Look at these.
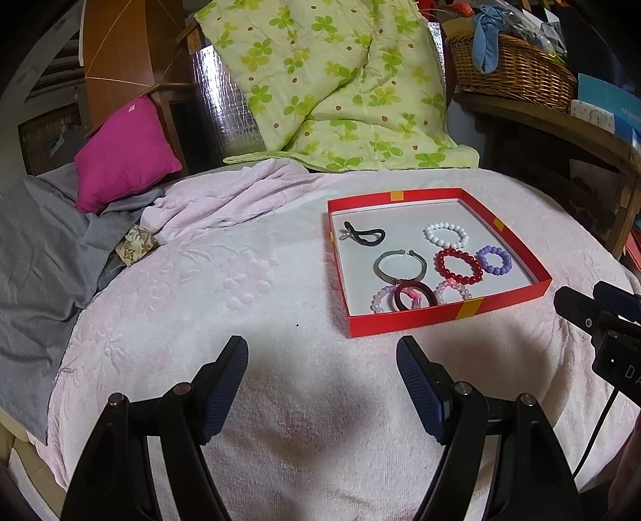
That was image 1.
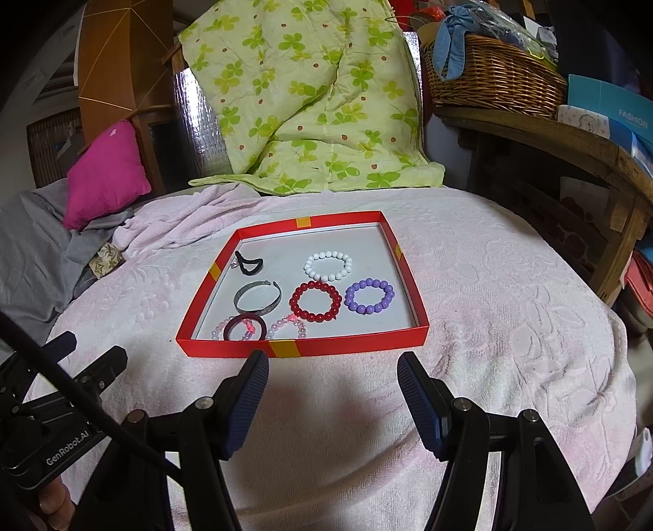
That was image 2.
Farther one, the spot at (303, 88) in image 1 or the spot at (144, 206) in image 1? the spot at (303, 88) in image 1
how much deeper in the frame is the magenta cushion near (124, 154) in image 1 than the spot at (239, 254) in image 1 11.6 centimeters
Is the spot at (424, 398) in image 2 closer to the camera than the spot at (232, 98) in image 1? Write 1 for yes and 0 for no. 1
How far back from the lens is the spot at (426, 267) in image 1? 27.9 centimeters
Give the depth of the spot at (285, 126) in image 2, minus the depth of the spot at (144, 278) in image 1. 33.7 centimeters
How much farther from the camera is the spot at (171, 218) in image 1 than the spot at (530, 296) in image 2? 25.5 centimeters
